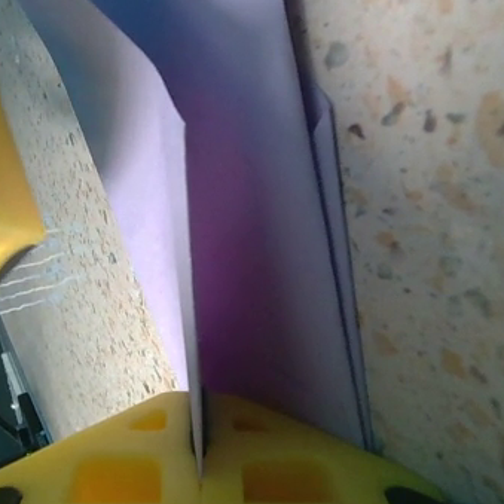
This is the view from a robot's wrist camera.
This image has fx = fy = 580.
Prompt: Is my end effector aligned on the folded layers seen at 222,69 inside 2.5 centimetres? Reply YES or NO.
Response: NO

